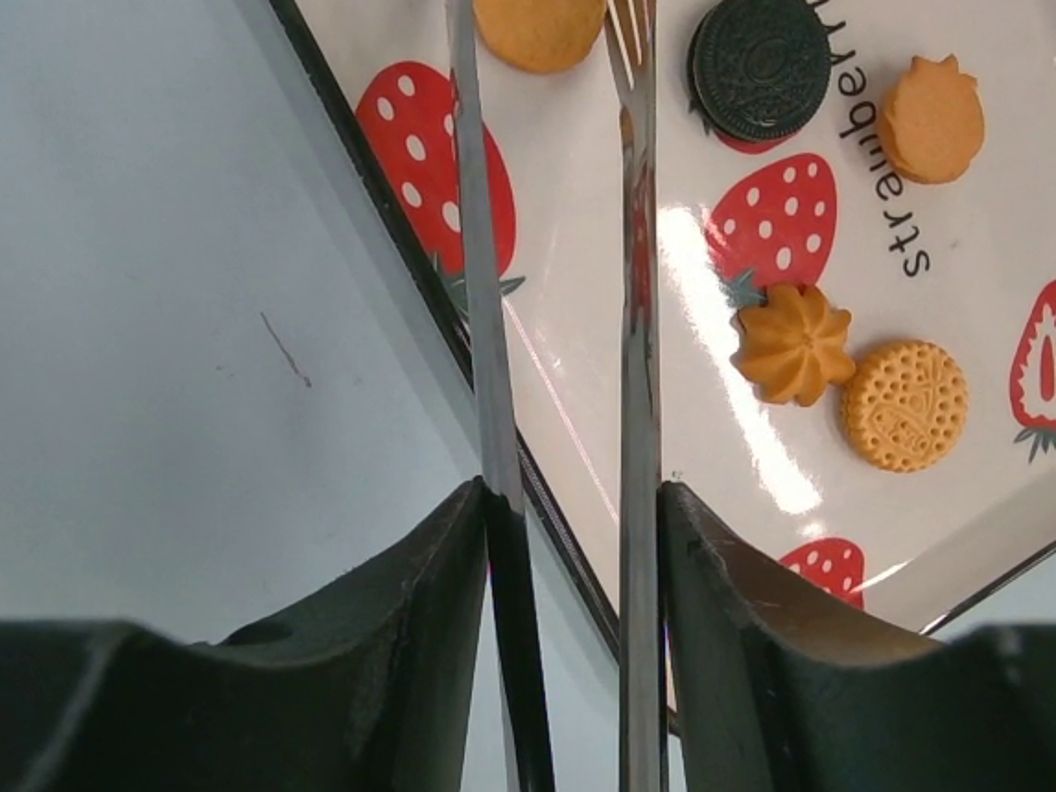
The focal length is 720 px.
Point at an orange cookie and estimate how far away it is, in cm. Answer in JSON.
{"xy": [540, 15], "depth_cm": 21.1}
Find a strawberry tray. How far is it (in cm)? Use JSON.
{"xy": [1023, 264], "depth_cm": 27.2}
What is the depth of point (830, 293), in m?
0.254
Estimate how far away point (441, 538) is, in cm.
11.1
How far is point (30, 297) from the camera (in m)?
0.196
